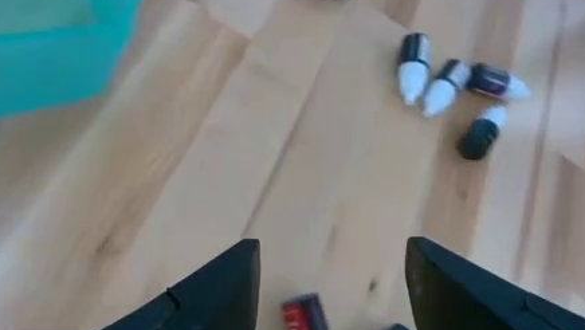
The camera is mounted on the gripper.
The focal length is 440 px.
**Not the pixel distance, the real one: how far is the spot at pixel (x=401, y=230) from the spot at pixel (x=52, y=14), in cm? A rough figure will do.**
Roughly 22 centimeters.

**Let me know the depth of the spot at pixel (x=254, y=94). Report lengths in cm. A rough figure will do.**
Around 25 centimeters.

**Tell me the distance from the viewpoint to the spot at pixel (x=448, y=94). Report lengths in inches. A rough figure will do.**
11 inches, roughly.

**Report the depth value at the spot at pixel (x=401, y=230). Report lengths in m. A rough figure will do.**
I'd say 0.25 meters.

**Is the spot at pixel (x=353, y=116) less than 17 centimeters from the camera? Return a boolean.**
false

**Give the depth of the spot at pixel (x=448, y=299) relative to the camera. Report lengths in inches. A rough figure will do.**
About 3 inches from the camera.

